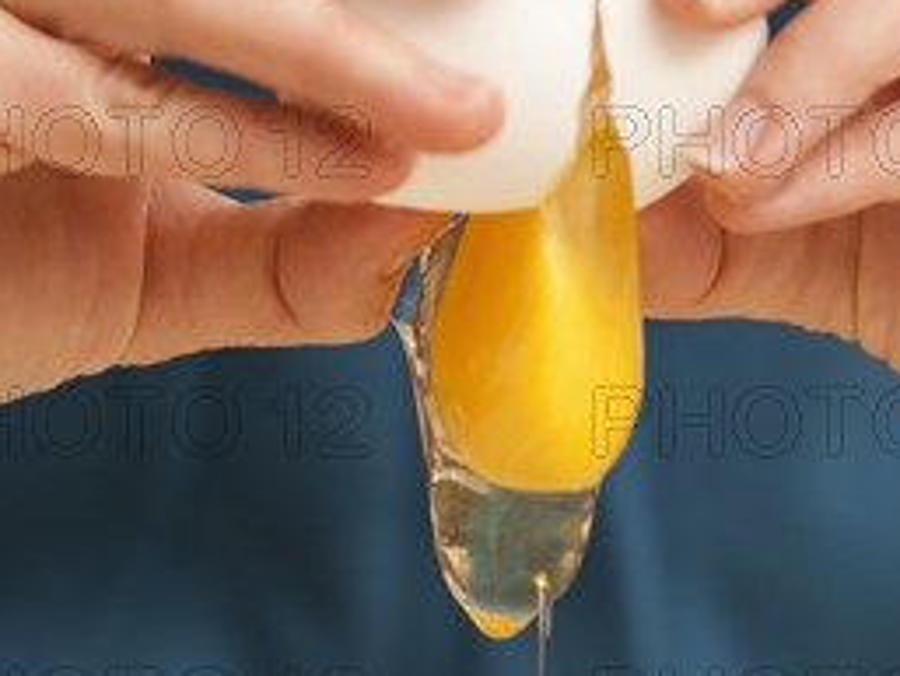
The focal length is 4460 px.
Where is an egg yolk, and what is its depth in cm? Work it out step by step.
Location: (548, 323)
Edge pixels: (513, 485), (597, 26)
Apparent size = sqrt((597 - 513)**2 + (485 - 26)**2) = 467 px
Actual size ~ 5.9 cm
Depth = focal length * actual size / apparent size = 4460 * 5.9 / 467 = 56.3 cm
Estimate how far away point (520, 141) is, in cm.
55.4
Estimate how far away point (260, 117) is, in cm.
56.4
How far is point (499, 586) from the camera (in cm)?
58.7
